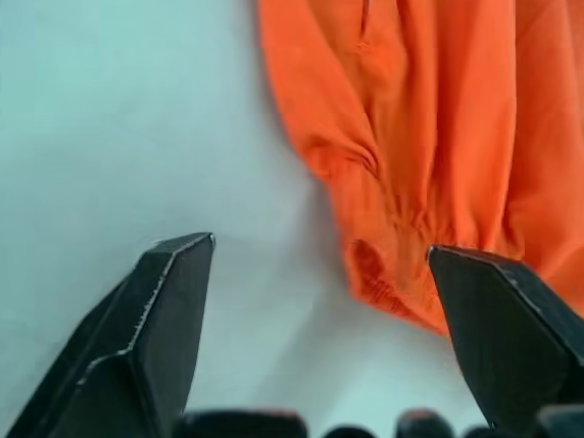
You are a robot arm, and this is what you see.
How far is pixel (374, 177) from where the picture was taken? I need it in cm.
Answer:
12.8 centimetres
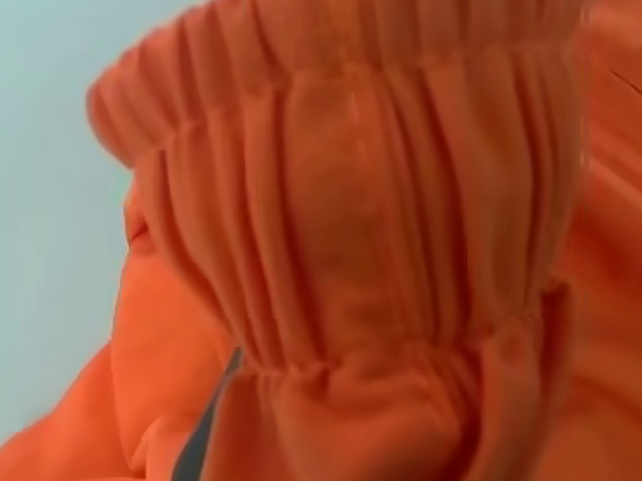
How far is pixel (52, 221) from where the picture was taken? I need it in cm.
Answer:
25.1 centimetres
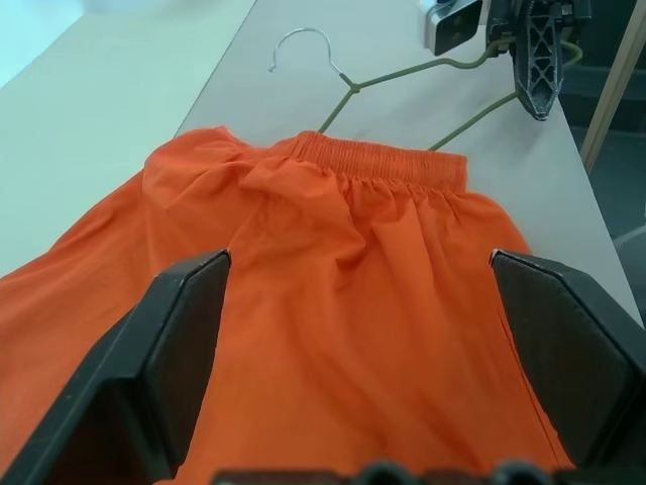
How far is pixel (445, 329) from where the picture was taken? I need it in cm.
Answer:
23.2 centimetres
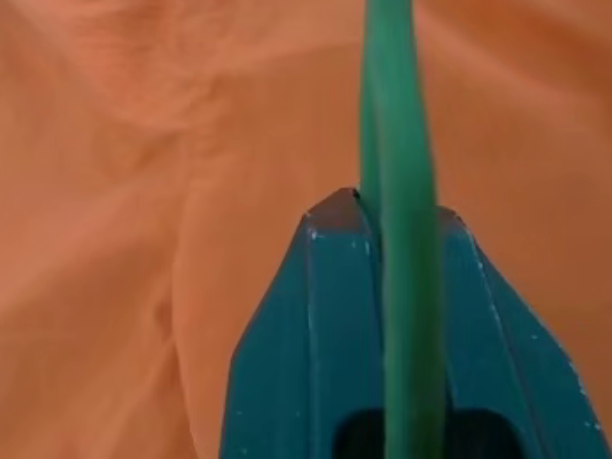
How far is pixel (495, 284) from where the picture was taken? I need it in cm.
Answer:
7.3 centimetres
